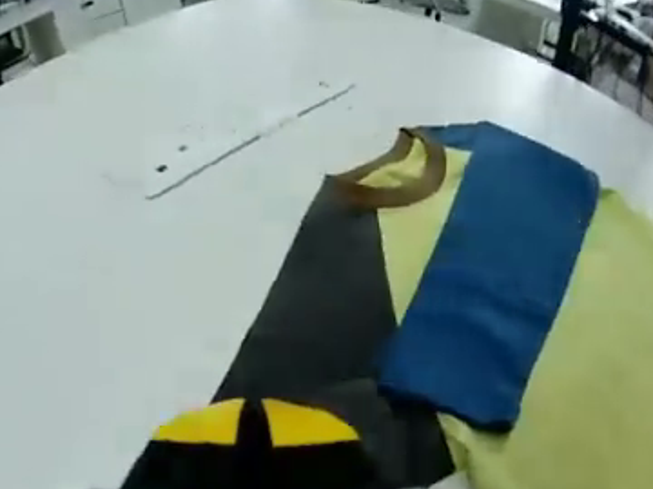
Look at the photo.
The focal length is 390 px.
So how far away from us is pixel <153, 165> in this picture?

Approx. 32.4cm.

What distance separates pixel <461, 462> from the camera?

Approx. 16.8cm.

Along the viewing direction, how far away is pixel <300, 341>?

Approx. 21.6cm.

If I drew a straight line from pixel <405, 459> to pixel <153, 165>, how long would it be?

Approx. 31.4cm.

